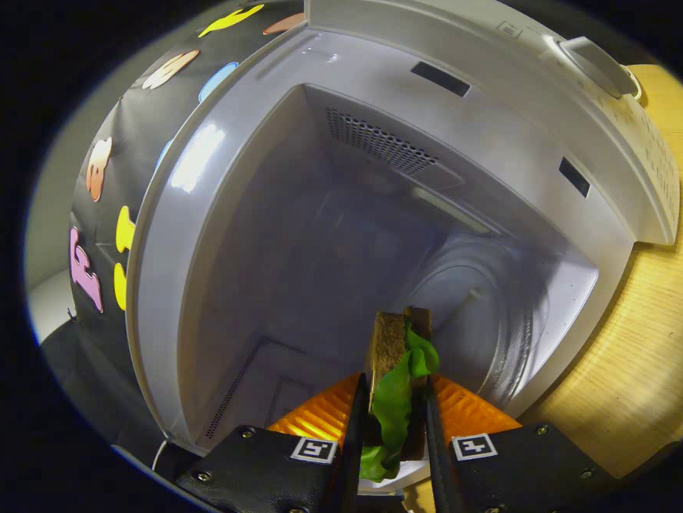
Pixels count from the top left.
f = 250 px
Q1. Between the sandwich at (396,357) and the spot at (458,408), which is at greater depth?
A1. The sandwich at (396,357)

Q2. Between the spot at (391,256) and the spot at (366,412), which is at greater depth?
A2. The spot at (391,256)

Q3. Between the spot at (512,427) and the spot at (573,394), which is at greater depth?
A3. The spot at (573,394)

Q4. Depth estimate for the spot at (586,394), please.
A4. 7.0 centimetres

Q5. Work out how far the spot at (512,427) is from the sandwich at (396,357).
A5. 6.6 centimetres

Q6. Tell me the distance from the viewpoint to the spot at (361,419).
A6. 8.4 centimetres

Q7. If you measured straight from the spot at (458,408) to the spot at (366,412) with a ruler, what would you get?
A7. 4.1 centimetres

